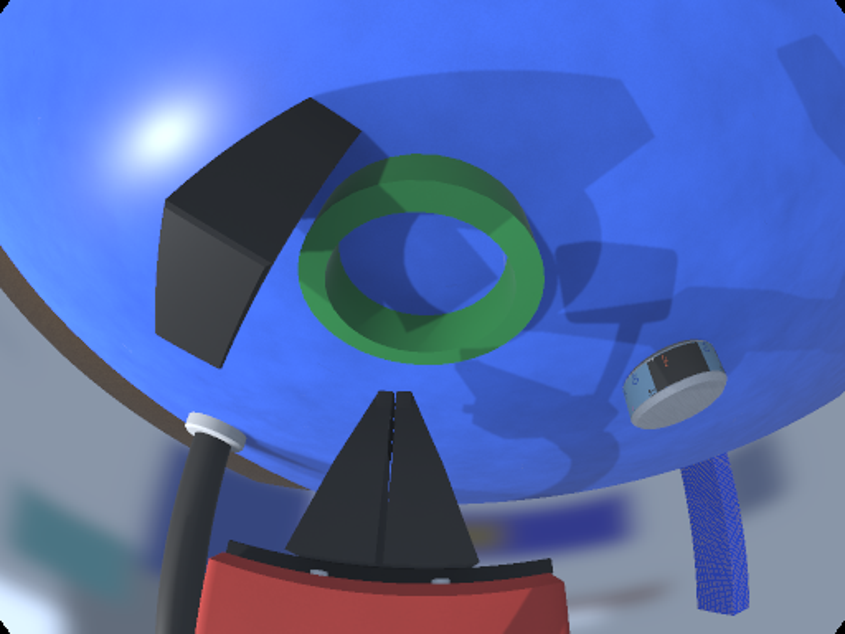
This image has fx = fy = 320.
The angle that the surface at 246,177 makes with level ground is 90°.
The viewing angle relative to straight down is 49°.
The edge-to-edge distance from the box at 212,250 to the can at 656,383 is 221 mm.
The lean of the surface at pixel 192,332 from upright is 90°.
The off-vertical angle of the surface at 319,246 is 90°.
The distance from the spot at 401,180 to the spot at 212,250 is 61 mm.
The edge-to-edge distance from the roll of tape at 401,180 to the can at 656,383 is 124 mm.
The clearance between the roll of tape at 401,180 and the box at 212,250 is 5 mm.
